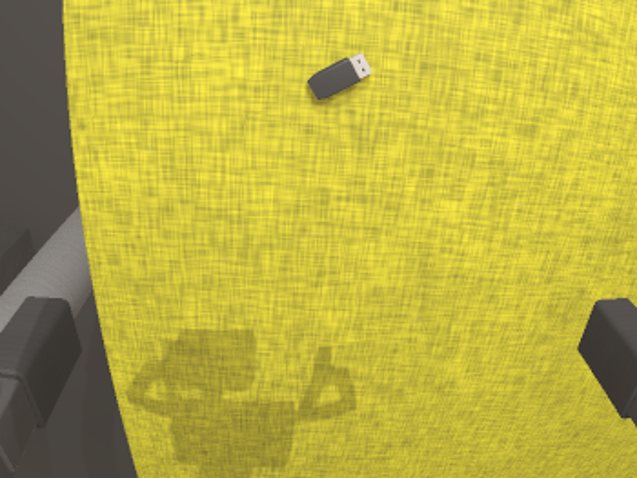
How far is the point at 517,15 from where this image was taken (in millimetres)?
282

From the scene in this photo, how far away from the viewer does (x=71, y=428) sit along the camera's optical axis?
157.3 cm

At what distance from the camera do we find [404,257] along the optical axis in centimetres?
36.3

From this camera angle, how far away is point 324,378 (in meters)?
0.418

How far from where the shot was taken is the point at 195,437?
1.491 feet

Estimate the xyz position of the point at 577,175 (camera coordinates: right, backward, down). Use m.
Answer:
(0.195, -0.336, -0.047)

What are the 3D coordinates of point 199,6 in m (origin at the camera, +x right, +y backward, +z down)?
(-0.072, -0.275, -0.143)

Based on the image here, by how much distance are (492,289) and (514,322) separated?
0.146 feet

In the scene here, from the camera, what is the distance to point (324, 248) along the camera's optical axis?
0.357 metres

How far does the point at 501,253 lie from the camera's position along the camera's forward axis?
36.5 centimetres

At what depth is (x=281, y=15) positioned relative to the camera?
0.280m

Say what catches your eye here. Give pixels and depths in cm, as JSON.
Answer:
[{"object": "plug", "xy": [339, 77], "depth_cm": 29.2}]
